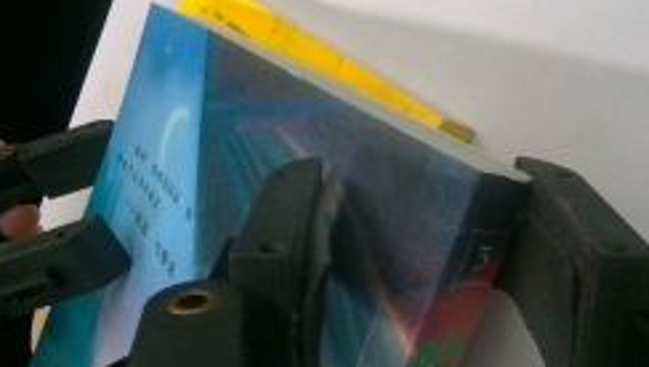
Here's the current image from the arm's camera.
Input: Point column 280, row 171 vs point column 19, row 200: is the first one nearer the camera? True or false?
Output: True
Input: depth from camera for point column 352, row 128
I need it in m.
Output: 0.099 meters
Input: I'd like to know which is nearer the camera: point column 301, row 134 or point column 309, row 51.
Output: Point column 301, row 134
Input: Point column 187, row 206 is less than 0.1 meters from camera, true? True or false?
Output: False
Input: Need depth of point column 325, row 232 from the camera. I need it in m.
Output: 0.094 meters
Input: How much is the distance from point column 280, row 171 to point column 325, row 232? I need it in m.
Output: 0.014 meters
